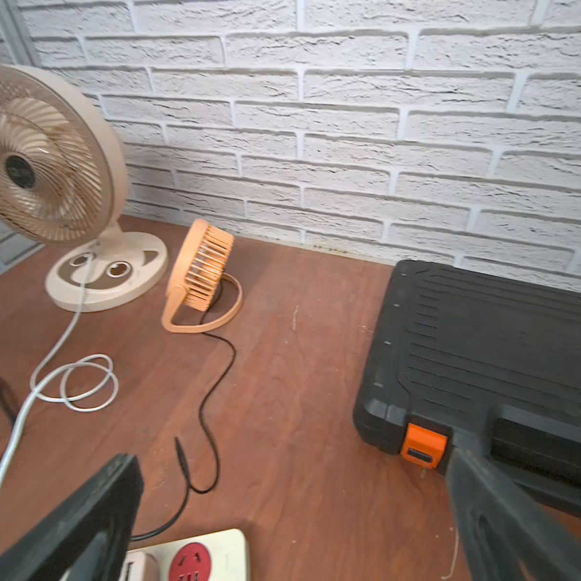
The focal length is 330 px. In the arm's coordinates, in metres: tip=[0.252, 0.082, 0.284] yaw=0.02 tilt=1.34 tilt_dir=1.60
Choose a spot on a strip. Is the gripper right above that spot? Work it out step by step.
Strip: pixel (219, 540)
Spot straight below the gripper: below the picture
Gap right in the picture ≈ -0.084 m
Gap up in the picture ≈ 0.050 m
Picture right, in the arm's axes = (cos(yaw), sin(yaw)) = (cos(0.02), sin(0.02)) = (1.000, 0.020)
Picture up, in the arm's axes = (-sin(yaw), cos(yaw)) = (-0.020, 1.000)
Move = gap right × picture right + gap up × picture up = -0.084 × (1.000, 0.020) + 0.050 × (-0.020, 1.000) = (-0.085, 0.048) m
New position = tip + move = (0.252, 0.082) + (-0.085, 0.048) = (0.167, 0.130) m
Length of the move = √((-0.085)² + 0.048²) = 0.098 m
Lined up (within 0.02 m)? 0.098 ≥ 0.02, so no
